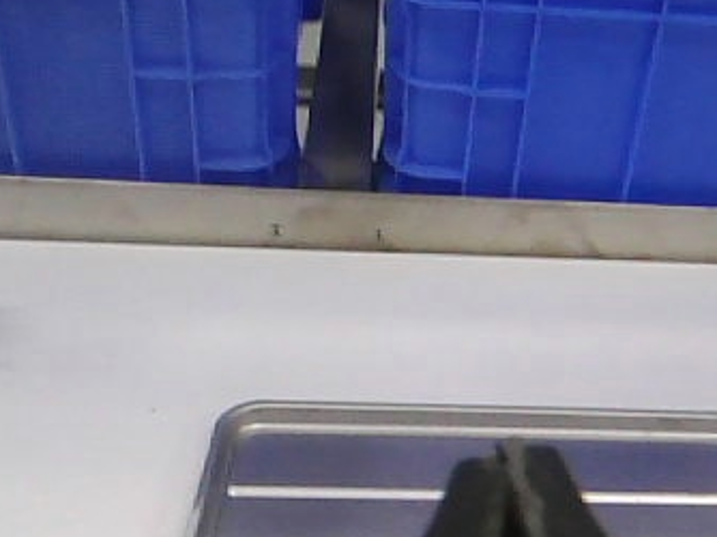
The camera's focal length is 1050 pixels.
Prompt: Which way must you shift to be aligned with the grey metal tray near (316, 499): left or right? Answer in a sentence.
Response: To line up with the grey metal tray near (316, 499), the gripper must shift left.

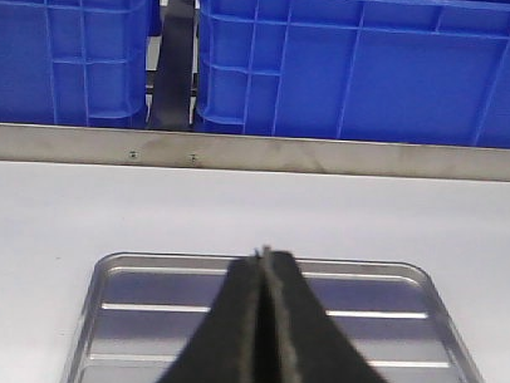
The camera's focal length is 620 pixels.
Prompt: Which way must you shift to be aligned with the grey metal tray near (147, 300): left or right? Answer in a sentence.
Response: To line up with the grey metal tray near (147, 300), the gripper must shift left.

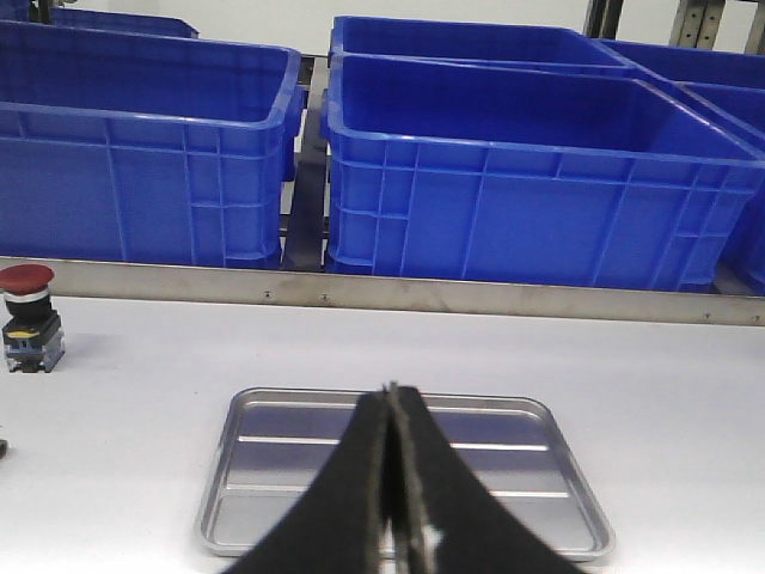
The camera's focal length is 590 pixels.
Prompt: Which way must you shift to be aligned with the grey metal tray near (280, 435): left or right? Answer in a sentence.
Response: To line up with the grey metal tray near (280, 435), the gripper must shift left.

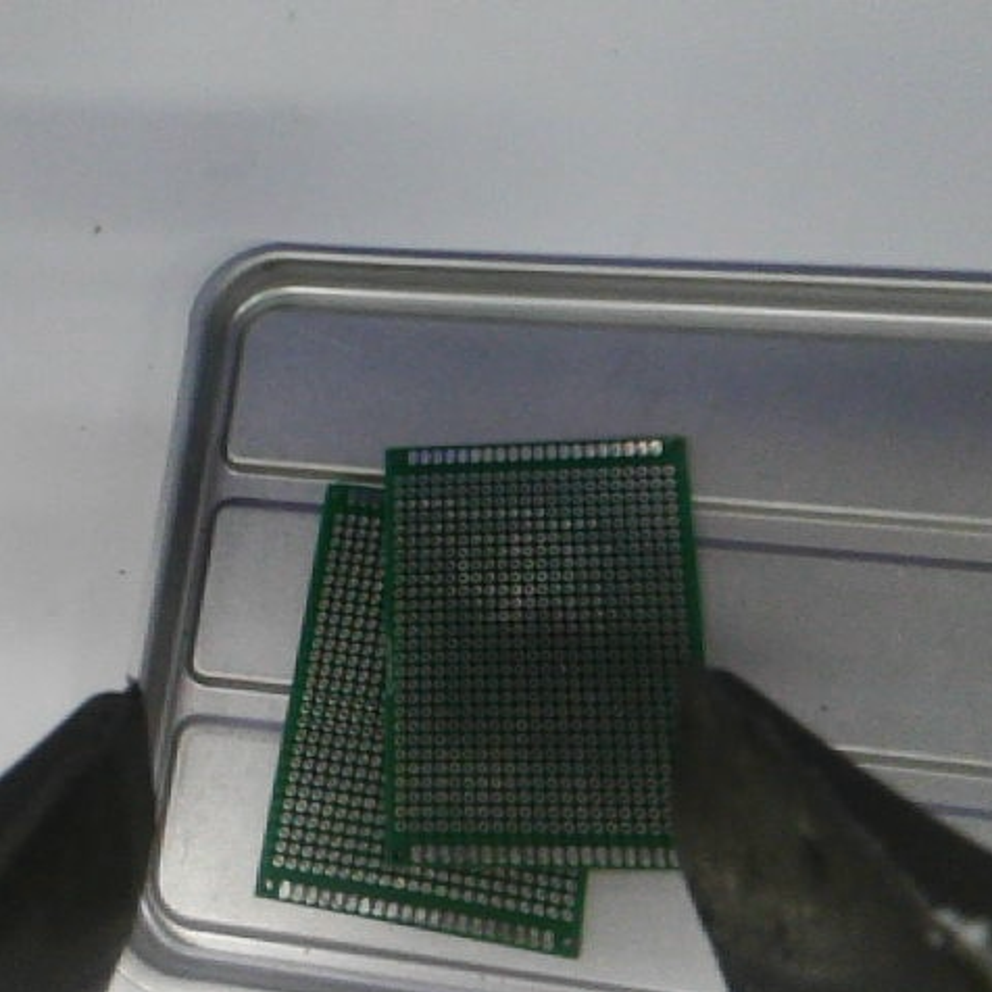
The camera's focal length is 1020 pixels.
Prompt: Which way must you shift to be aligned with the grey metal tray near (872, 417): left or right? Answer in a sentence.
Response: To line up with the grey metal tray near (872, 417), the gripper must shift right.

